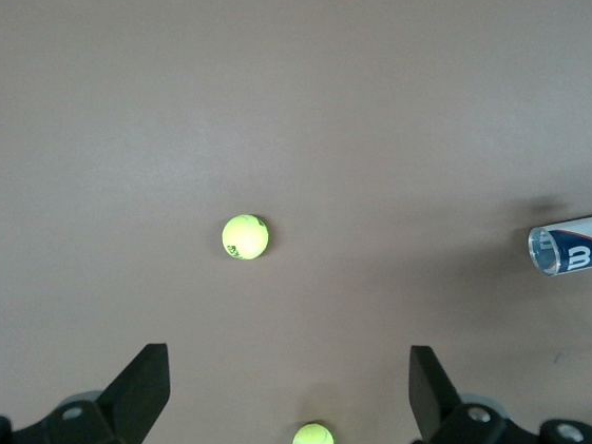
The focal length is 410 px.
The distance from the camera to the spot at pixel [2, 254] is 677 mm.
Relative to the camera, the spot at pixel [97, 196] sits at a depth of 660 mm.
Measured in 3D, the distance from the can located at [587, 247] to the spot at pixel [529, 70] is 280 mm.
From the viewpoint of this photo, the can located at [587, 247] is 552 mm away.
The spot at pixel [529, 70] lies at roughly 607 mm from the camera.
By my estimate, the spot at pixel [117, 145] is 650 mm from the camera.
The spot at pixel [416, 236] has a depth from the camera of 642 mm.
The distance from the camera to the spot at pixel [237, 229] comes out to 602 mm.
